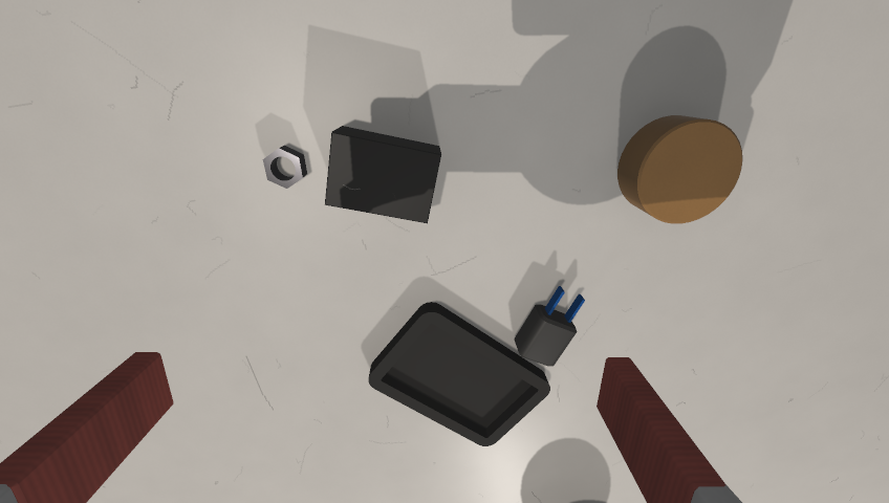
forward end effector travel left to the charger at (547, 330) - 11.0 cm
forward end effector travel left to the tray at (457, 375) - 12.5 cm
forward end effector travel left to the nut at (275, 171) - 11.4 cm
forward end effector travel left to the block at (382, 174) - 9.6 cm
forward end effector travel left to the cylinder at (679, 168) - 10.2 cm
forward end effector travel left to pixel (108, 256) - 11.8 cm
